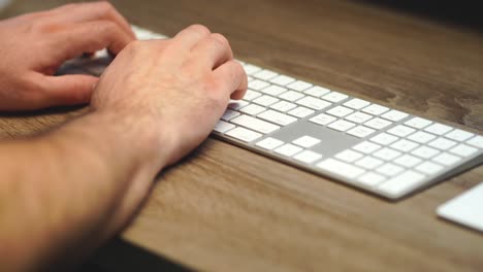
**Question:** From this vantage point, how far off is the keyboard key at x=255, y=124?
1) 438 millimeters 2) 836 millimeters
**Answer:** 2

